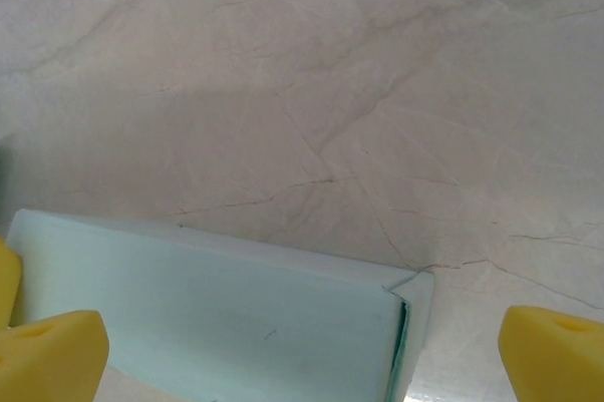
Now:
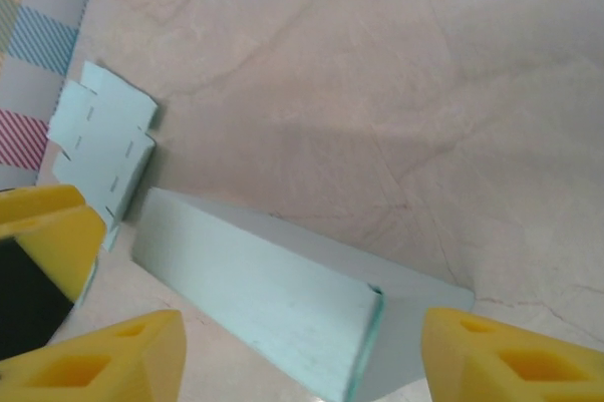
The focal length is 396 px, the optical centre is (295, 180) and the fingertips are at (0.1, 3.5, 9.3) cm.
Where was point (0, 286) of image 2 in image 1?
out of view
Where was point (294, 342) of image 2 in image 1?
[281, 387]
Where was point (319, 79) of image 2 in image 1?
[202, 41]
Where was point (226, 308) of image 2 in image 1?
[159, 360]
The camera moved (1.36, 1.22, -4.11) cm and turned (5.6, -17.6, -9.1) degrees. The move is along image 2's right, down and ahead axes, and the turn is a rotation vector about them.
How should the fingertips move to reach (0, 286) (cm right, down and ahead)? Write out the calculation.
Match in image 1: out of view, so can't triangulate
Estimated depth: about 14.0 cm
Right of the camera: about -10.6 cm
Down from the camera: about 3.8 cm
From the fingertips = (right, down, depth) - fingertips = (-10.6, 3.8, 14.0) - (0.1, 3.5, 9.3) = (-10.7, 0.3, 4.7) cm
Between the fingers? no
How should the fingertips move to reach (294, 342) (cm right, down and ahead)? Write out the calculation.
Match in image 1: (281, 387)
Lens distortion: small
With the camera's turn undone = (281, 387) rotated by (-5.6, 17.6, 9.1) degrees = (368, 450)
Disparity in y = 450 - 342 = 108 px
Pixels from centre = 450 - 180 = 270 px
Depth = (focal length * move down - pixels from centre * move ahead) / disparity = (396 * 1.22 - 270 * (-4.11)) / 108 = (483.12 - (-1109.7)) / 108 = 1592.82 / 108 = 14.7 cm
Right of the camera = (x - centre x) * depth / focal length = (294 - 295) * 14.7 / 396 = 0.0 cm
Down from the camera = (y - centre y) * depth / focal length = (342 - 180) * 14.7 / 396 = 6.0 cm
From the fingertips = (right, down, depth) - fingertips = (0.0, 6.0, 14.7) - (0.1, 3.5, 9.3) = (-0.1, 2.5, 5.4) cm
Between the fingers? no
